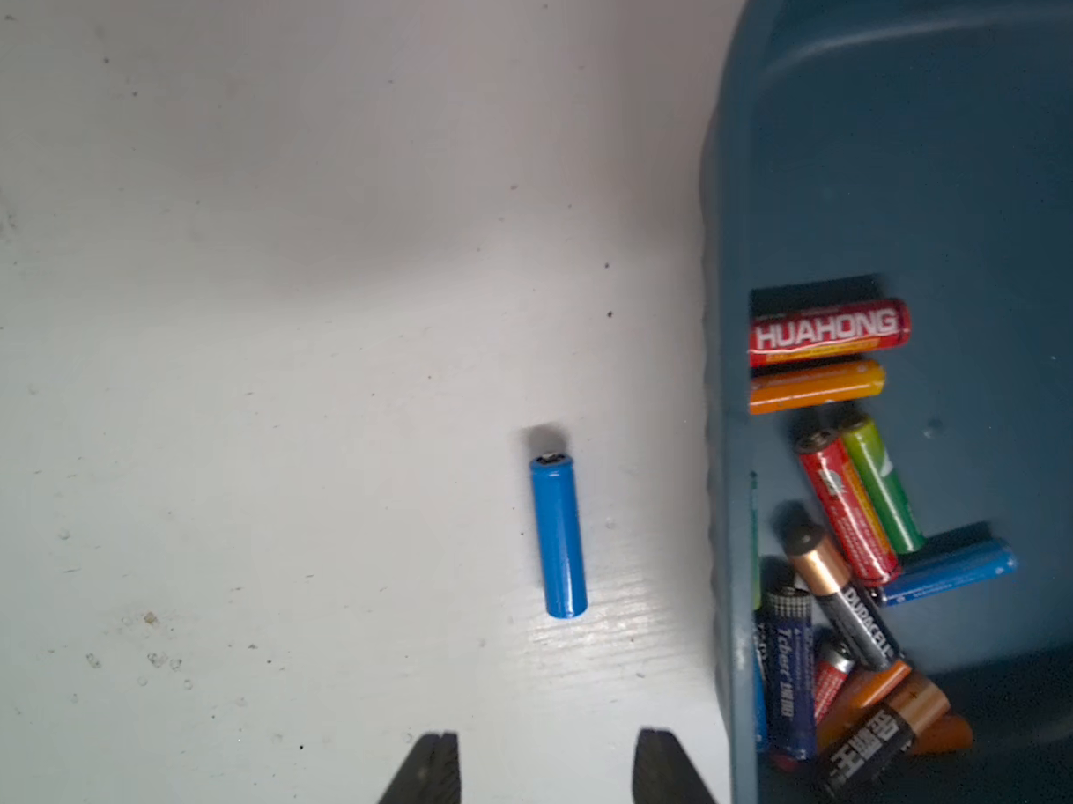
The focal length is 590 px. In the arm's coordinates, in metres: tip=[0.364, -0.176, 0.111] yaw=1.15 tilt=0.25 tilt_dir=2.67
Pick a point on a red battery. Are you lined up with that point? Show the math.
Red battery: at (834, 478)
Spot straight below the gripper: (551, 533)
Offset right in the picture ≈ 0.084 m
Offset up in the picture ≈ 0.017 m
Picture right, in the arm's axes = (cos(yaw), sin(yaw)) = (cos(1.15), sin(1.15)) = (0.408, 0.913)
Picture up, in the arm's axes = (-sin(yaw), cos(yaw)) = (-0.913, 0.408)
Move = offset right × picture right + offset up × picture up = 0.084 × (0.408, 0.913) + 0.017 × (-0.913, 0.408) = (0.019, 0.084) m
Goal = tip + move = (0.364, -0.176) + (0.019, 0.084) = (0.383, -0.092) m
Distance to move = √(0.019² + 0.084²) = 0.086 m
Lined up (within 0.02 m)? 0.086 ≥ 0.02, so no
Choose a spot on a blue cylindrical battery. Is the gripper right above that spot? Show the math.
Blue cylindrical battery: at (552, 467)
Spot straight below the gripper: (551, 533)
Offset right in the picture ≈ 0.001 m
Offset up in the picture ≈ 0.020 m
Picture right, in the arm's axes = (cos(yaw), sin(yaw)) = (cos(1.15), sin(1.15)) = (0.408, 0.913)
Picture up, in the arm's axes = (-sin(yaw), cos(yaw)) = (-0.913, 0.408)
Move = offset right × picture right + offset up × picture up = 0.001 × (0.408, 0.913) + 0.020 × (-0.913, 0.408) = (-0.018, 0.009) m
Goal = tip + move = (0.364, -0.176) + (-0.018, 0.009) = (0.346, -0.167) m
Distance to move = √((-0.018)² + 0.009²) = 0.02012 m
Lined up (within 0.02 m)? 0.02012 ≥ 0.02, so no
